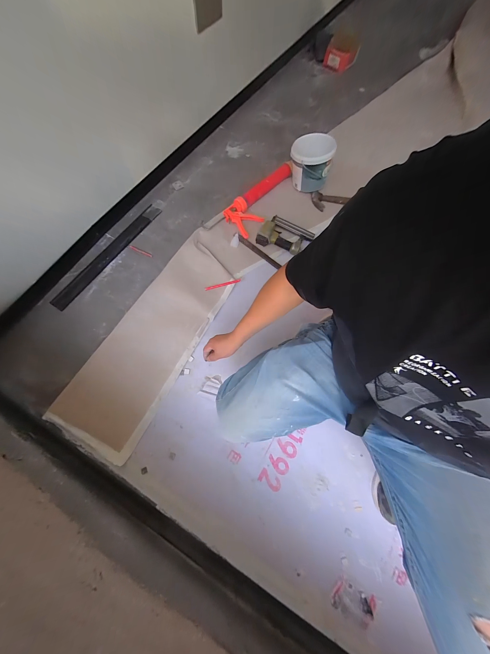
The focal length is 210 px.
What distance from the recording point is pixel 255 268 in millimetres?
906

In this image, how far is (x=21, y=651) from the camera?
12.20 inches

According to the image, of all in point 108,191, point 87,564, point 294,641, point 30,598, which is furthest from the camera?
point 108,191

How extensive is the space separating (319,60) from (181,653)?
2826mm

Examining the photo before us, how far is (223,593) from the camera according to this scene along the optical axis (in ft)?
1.876

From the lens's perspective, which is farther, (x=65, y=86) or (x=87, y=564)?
(x=65, y=86)

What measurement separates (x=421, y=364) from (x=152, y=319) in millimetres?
789

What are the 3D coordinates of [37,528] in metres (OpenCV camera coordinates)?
(-0.446, 0.432, 0.454)

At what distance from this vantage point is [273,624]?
0.578 metres

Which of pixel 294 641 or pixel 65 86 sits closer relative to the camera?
pixel 294 641

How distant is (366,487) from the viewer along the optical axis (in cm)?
69.3

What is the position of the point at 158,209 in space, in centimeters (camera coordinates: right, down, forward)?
(-39.8, -54.1, 97.5)

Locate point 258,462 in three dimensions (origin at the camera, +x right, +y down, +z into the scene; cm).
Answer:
(4.5, 45.3, 71.0)

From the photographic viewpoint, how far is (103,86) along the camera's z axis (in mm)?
907

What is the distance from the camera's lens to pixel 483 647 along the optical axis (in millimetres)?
273

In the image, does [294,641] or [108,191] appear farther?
[108,191]

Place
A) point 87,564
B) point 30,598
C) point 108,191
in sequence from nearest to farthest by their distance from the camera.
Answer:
point 30,598 → point 87,564 → point 108,191

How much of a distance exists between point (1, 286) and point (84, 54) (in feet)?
2.966

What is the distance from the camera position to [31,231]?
0.796 metres

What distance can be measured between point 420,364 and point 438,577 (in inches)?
14.69

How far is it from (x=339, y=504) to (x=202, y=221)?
1.175 meters

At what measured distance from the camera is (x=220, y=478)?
0.688m

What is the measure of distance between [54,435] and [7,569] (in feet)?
1.328
